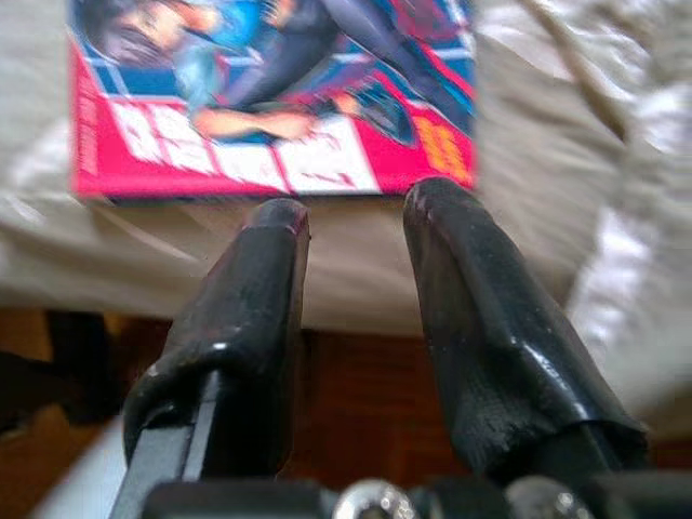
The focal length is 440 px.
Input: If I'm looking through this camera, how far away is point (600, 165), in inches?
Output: Close to 9.1 in.
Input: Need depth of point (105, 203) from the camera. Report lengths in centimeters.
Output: About 23.8 cm from the camera.
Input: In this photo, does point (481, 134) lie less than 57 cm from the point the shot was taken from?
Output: yep
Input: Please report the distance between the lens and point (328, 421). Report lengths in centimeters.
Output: About 84.1 cm.
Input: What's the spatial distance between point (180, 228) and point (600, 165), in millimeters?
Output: My estimate is 234 mm.
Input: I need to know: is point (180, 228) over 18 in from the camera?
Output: nope
